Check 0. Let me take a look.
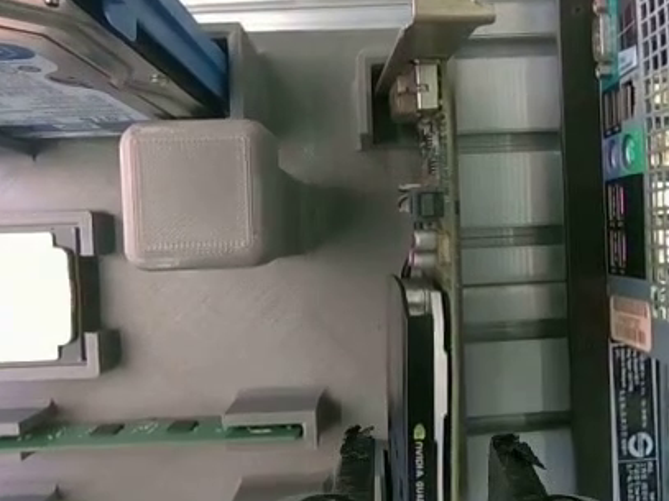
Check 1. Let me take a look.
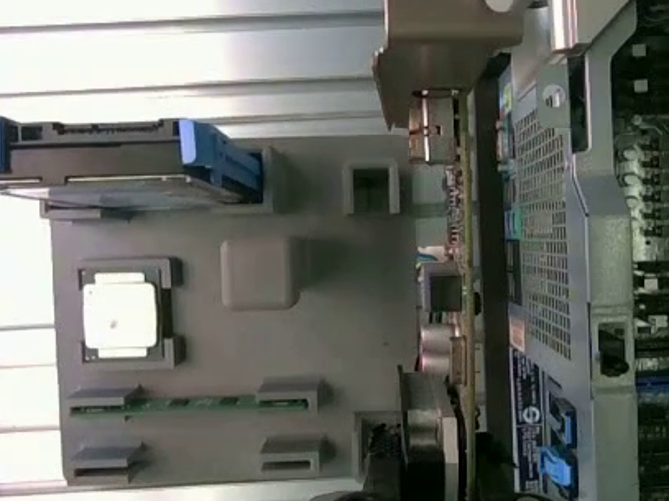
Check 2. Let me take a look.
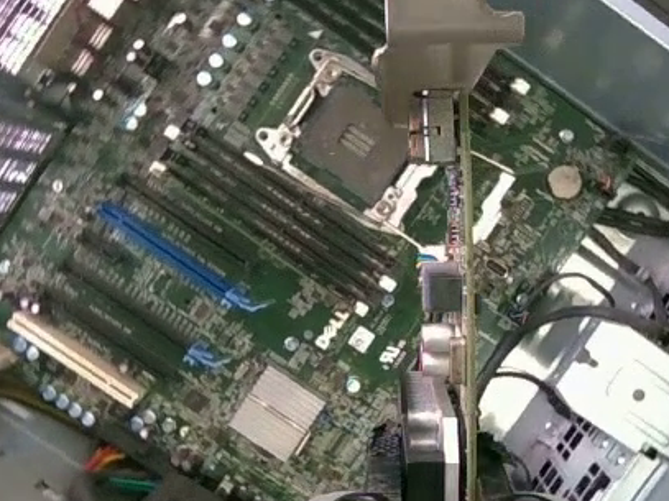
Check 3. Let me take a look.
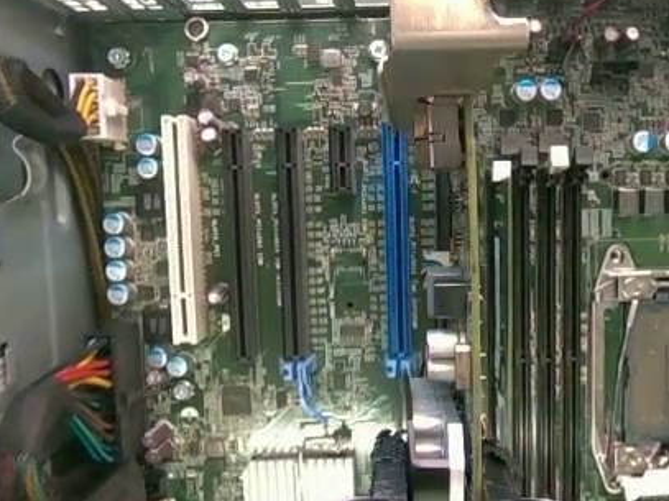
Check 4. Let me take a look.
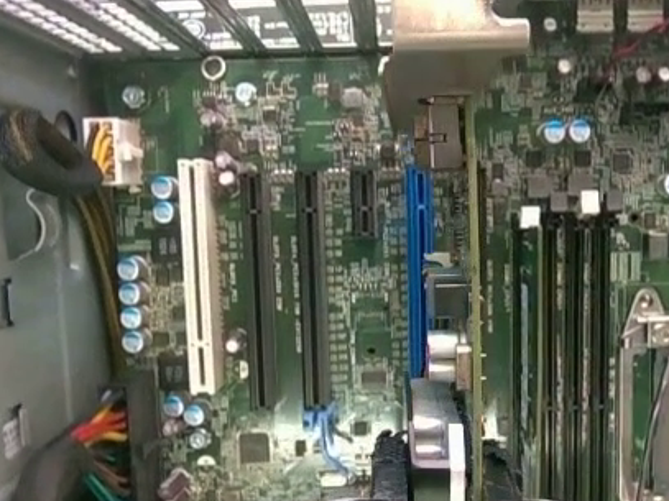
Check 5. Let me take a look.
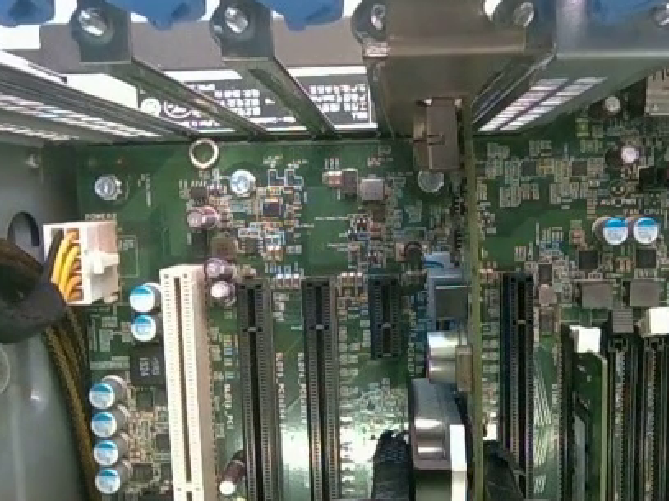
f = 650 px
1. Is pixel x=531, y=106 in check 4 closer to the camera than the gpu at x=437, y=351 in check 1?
No.
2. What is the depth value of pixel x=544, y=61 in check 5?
3.7 inches.
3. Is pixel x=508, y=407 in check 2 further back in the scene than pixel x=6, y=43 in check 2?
Yes.
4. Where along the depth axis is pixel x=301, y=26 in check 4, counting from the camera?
8.2 inches.
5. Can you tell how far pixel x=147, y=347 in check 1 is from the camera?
15.5 inches.
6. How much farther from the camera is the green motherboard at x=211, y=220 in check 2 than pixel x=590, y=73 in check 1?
5.9 inches.
